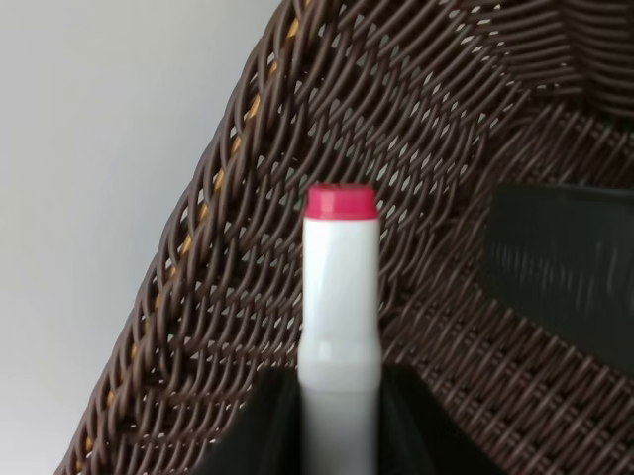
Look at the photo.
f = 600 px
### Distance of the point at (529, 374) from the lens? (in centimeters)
The depth is 21.1 cm.

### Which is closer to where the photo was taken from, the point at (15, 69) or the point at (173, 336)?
Pretty sure it's the point at (173, 336).

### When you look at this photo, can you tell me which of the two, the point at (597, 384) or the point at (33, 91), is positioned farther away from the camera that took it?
The point at (33, 91) is further away.

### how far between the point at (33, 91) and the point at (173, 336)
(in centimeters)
17.4 cm or so.

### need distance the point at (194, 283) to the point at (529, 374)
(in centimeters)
Just about 12.0 cm.

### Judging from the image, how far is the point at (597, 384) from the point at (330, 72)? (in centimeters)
About 13.3 cm apart.

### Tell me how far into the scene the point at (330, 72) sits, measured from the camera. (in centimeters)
18.3 cm from the camera.

